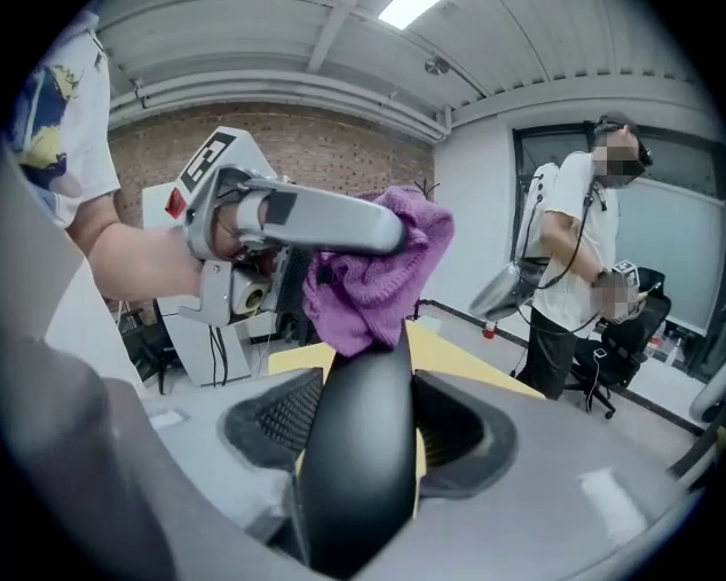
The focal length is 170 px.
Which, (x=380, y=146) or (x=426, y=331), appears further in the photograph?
(x=380, y=146)

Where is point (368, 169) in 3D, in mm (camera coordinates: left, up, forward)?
(-51, 1334, 1650)

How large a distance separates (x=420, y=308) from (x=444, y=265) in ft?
2.365

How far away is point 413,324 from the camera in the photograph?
0.708 m

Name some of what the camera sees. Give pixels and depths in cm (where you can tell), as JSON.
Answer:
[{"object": "purple cloth", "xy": [373, 279], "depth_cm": 11.3}, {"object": "black handset", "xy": [362, 479]}]

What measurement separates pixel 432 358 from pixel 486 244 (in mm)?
1799

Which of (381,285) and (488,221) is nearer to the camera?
(381,285)

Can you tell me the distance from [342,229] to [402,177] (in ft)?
7.537

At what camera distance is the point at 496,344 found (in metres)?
1.556

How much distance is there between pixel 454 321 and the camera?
2073 millimetres

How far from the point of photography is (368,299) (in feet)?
0.375

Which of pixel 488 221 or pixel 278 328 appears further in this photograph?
pixel 488 221

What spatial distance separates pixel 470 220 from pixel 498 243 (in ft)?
1.488

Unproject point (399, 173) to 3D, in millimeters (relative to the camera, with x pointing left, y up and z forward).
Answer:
(-438, 1433, 1835)

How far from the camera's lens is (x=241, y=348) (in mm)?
1063

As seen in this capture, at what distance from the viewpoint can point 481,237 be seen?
1.690 m

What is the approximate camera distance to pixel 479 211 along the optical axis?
164.0 cm

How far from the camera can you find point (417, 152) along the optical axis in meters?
1.854
